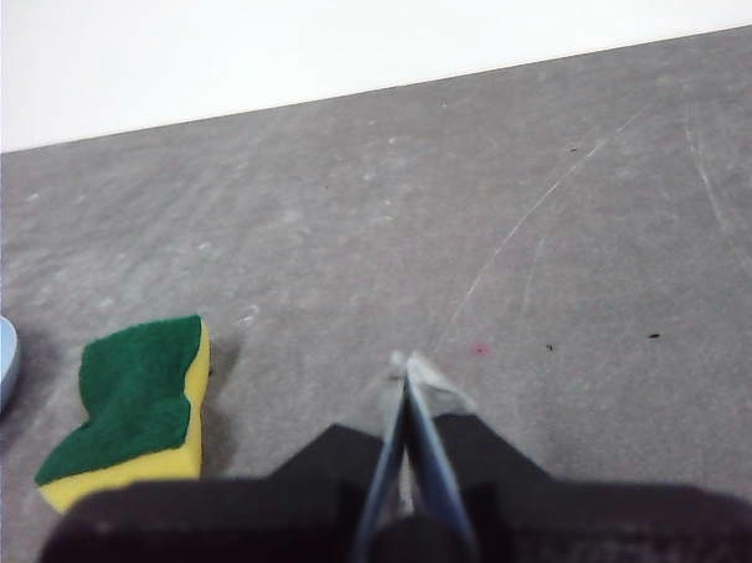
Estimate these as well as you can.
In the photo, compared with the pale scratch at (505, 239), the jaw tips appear lower.
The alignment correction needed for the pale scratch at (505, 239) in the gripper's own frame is 0.07 meters to the right and 0.05 meters down.
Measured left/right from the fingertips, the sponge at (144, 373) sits 0.13 meters to the left.
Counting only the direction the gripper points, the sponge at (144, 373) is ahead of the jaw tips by 0.13 meters.
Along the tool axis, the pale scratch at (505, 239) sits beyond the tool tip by 0.26 meters.
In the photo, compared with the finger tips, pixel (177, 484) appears lower.
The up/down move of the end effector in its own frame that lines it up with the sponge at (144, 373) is 0.08 meters down.
